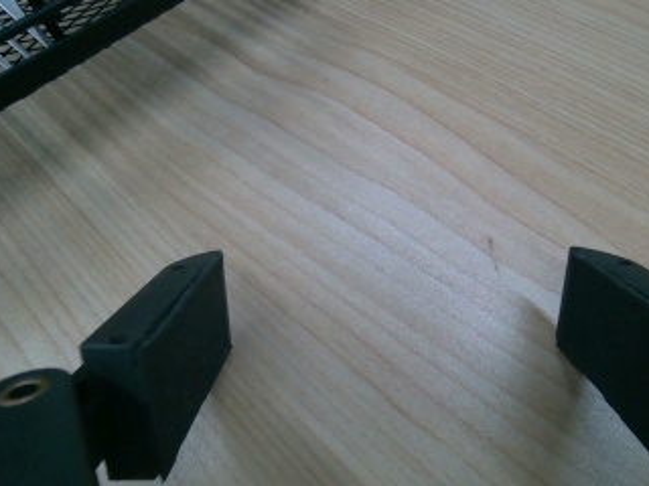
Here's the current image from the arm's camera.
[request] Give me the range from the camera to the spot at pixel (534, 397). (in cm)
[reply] 9.4
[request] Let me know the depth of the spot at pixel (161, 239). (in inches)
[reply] 4.7
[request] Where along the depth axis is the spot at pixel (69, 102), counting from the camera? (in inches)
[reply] 5.7
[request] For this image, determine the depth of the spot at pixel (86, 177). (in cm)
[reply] 13.0
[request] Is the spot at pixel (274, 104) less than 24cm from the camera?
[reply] yes
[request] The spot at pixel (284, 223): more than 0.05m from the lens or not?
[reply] yes
